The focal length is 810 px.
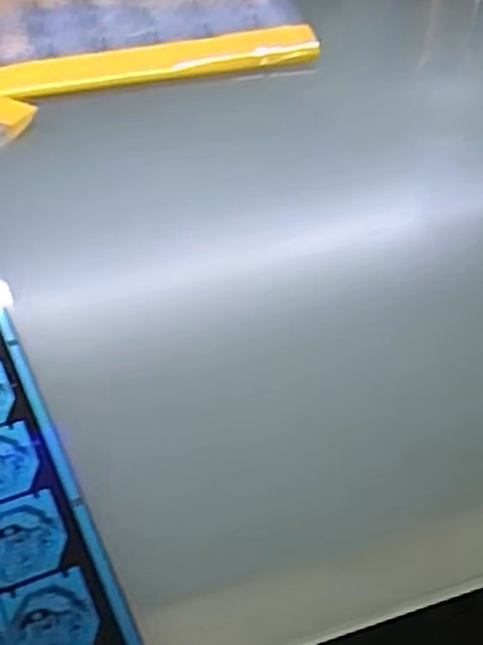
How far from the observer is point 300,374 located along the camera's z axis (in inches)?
38.16

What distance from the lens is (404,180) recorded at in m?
0.772

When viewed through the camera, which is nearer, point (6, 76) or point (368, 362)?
point (6, 76)

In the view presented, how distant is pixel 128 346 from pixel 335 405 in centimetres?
26.4

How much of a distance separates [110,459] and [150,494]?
74mm

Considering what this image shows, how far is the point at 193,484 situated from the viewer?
1.040 meters

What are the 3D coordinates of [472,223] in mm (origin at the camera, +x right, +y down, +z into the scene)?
(231, -98, 830)

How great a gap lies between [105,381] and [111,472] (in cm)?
13.8

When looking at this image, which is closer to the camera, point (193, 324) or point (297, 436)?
point (193, 324)

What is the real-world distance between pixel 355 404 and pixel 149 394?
0.252 meters

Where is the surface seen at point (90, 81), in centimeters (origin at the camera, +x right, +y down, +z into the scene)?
(-11.0, -17.3, 59.3)

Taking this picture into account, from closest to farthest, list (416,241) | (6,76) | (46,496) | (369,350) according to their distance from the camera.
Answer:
(46,496)
(6,76)
(416,241)
(369,350)

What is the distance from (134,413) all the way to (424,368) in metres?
0.354

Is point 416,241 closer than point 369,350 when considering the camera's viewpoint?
Yes

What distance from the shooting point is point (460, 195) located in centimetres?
79.9

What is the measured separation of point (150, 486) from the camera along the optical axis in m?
1.038

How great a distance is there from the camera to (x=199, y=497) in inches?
41.29

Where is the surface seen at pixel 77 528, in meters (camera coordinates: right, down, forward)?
(-0.068, 0.086, 0.328)

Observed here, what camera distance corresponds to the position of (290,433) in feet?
3.329

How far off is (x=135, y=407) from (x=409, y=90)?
1.655ft

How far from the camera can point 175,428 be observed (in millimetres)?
1005

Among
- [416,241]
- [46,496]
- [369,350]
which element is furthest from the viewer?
[369,350]

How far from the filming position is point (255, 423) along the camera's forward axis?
100.4cm
